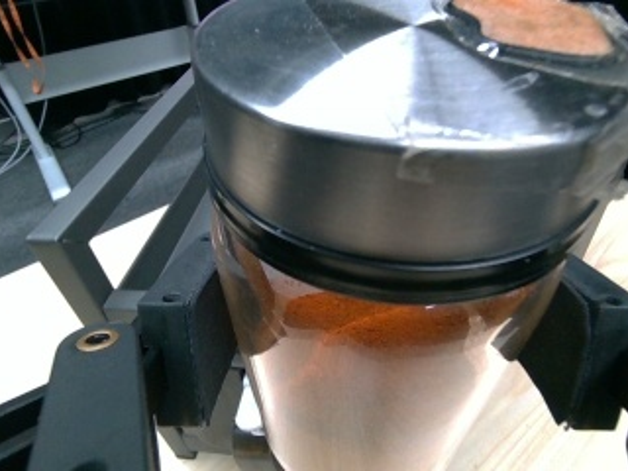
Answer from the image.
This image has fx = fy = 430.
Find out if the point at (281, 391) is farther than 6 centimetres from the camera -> Yes
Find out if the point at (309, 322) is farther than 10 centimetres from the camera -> No
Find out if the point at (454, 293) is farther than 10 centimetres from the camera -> No
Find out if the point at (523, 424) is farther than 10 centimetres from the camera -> Yes
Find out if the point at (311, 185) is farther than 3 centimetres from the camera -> Yes
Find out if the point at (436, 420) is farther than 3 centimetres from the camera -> Yes
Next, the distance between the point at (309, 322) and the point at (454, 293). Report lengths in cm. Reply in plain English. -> A straight line from the point at (309, 322) to the point at (454, 293) would be 2.1 centimetres long.
